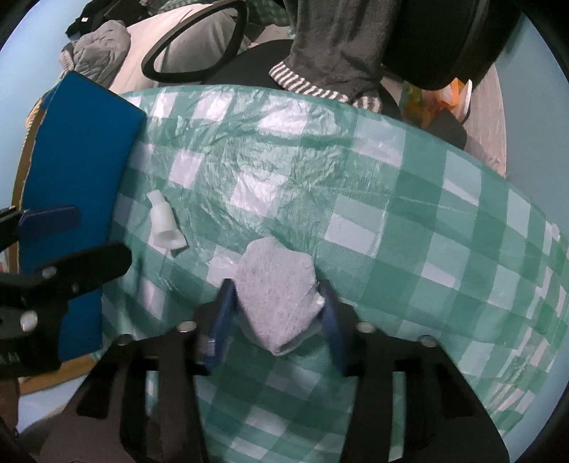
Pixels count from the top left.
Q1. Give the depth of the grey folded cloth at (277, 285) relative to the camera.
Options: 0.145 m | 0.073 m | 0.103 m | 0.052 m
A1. 0.103 m

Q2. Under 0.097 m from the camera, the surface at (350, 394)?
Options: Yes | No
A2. No

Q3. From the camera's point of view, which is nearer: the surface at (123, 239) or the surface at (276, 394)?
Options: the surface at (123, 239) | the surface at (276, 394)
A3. the surface at (276, 394)

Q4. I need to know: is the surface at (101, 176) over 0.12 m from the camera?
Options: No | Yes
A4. Yes

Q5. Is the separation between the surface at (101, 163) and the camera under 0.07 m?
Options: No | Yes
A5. No

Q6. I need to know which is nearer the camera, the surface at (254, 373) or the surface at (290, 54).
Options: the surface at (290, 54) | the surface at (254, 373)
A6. the surface at (254, 373)

